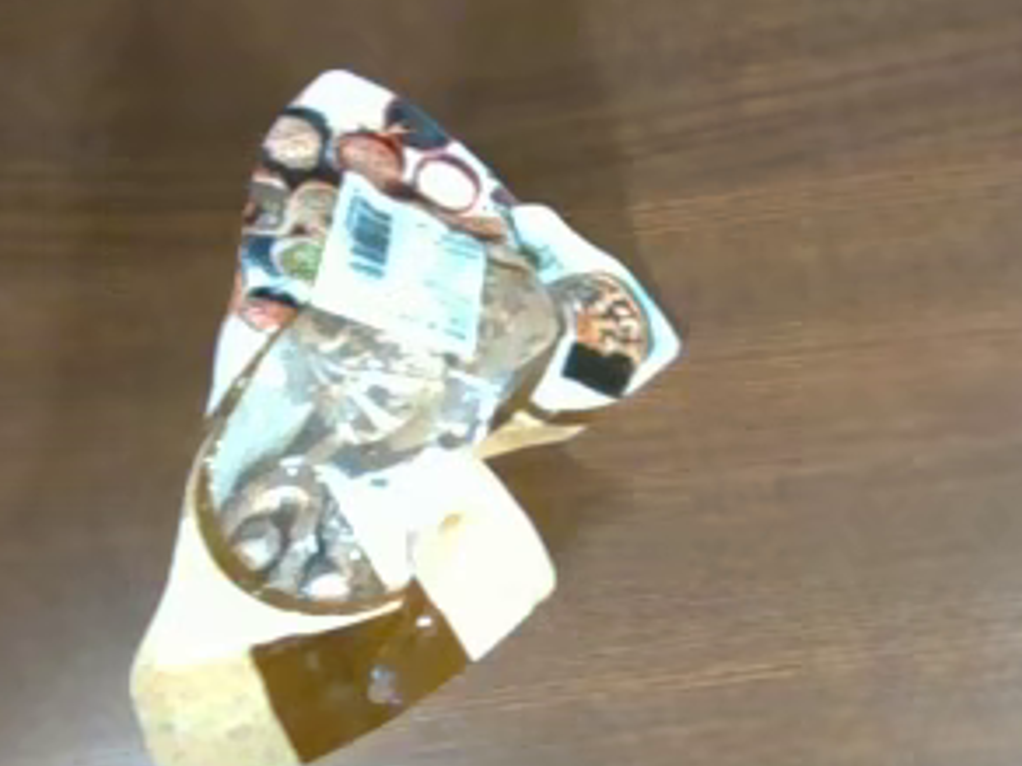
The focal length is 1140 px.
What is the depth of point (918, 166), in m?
0.37
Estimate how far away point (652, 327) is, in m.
0.38
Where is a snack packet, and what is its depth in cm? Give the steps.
Location: (442, 330)
Opposite edges: (207, 405), (551, 585)
Size in pixels = √((551 − 207)² + (585 − 405)²) = 388 px
Physical size ≈ 12.0 cm
Distance from the camera = focal length × physical size / size in pixels = 1140 × 12.0 / 388 = 35.3 cm
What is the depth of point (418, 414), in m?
0.35
